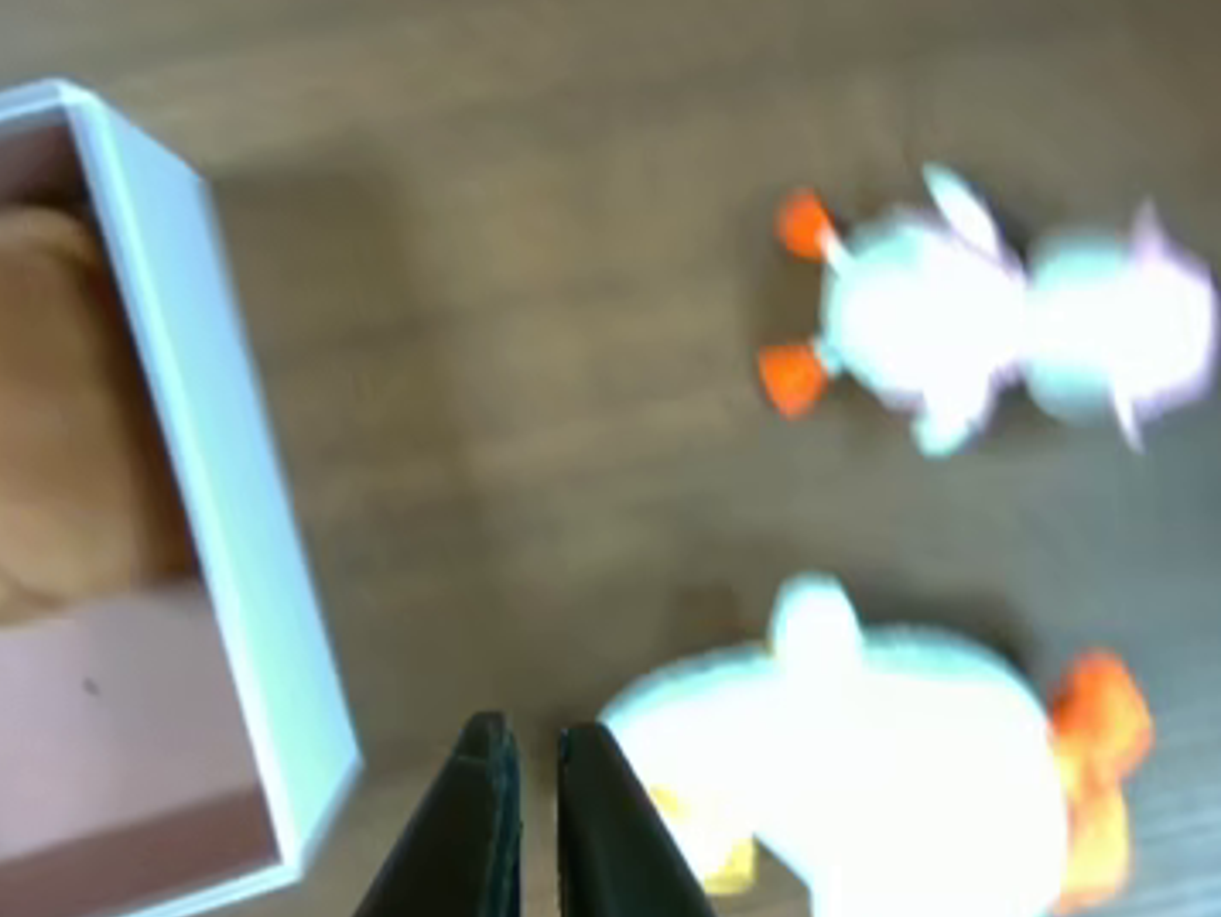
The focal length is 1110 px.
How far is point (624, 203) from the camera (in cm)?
35.2
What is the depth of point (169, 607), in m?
0.340
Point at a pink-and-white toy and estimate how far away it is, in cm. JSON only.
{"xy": [952, 323], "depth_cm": 30.6}
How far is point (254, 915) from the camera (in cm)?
33.3
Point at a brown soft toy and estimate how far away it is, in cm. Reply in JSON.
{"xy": [8, 398], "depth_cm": 27.2}
